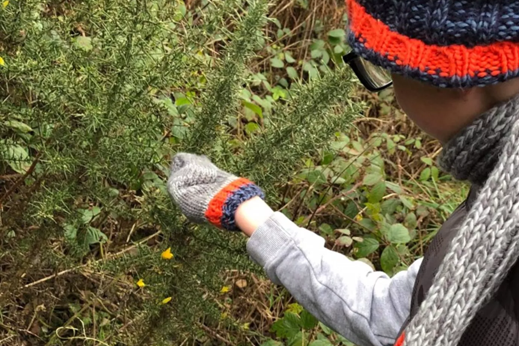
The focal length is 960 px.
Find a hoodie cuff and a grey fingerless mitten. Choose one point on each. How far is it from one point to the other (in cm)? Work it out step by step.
Hoodie cuff: at (271, 238), depth: about 123.6 cm
Grey fingerless mitten: at (207, 191), depth: about 121.9 cm
Difference in the image plane: about 10.0 cm
Depth difference = 123.6 - 121.9 = 1.7 cm
Distance = sqrt(difference in the image plane^2 + depth difference^2) = sqrt(10.0^2 + 1.7^2) = 10.1 cm
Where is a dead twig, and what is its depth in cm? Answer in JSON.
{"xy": [91, 262], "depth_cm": 134.8}
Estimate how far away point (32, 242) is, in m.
1.328
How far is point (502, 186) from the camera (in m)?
0.939
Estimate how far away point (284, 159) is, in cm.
131.7
